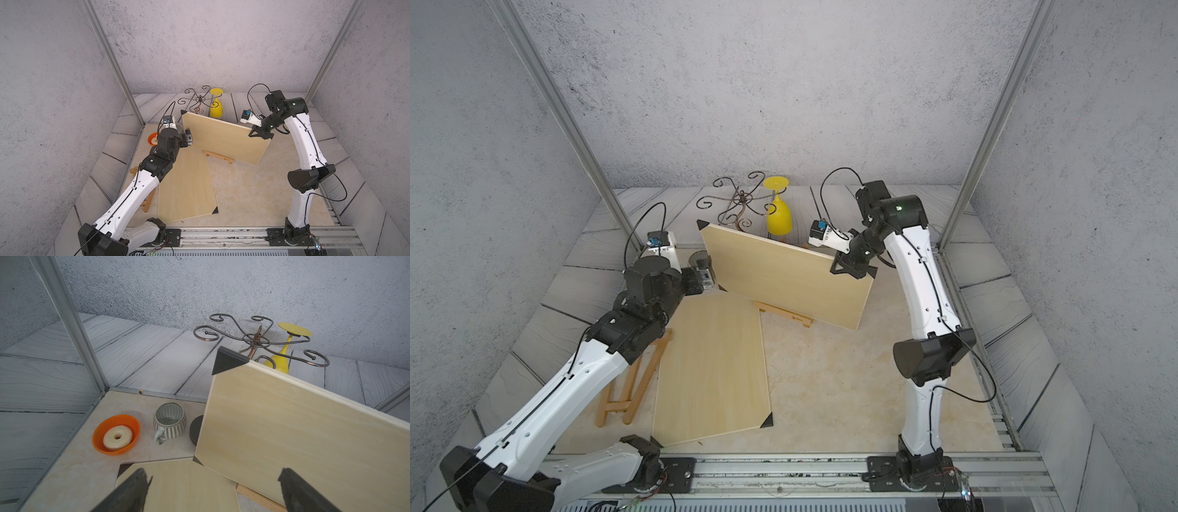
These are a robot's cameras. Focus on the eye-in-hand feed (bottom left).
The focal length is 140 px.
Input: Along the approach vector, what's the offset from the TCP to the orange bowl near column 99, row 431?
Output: about 23.0 cm
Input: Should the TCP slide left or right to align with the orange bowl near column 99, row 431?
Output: left
